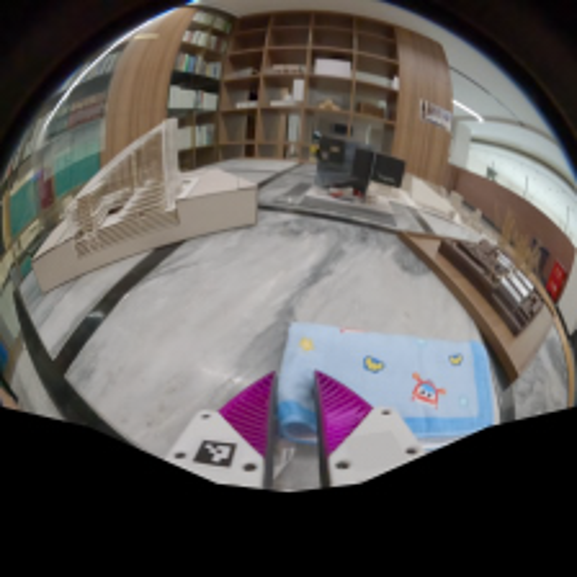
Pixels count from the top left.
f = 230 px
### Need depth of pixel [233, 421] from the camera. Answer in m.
About 0.093 m

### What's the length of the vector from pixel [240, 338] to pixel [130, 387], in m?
About 0.138 m

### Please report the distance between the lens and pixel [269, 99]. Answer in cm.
About 200.2 cm

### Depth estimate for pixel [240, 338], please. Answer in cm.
About 23.8 cm

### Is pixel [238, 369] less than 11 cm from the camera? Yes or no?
No

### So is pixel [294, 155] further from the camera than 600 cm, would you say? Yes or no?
No

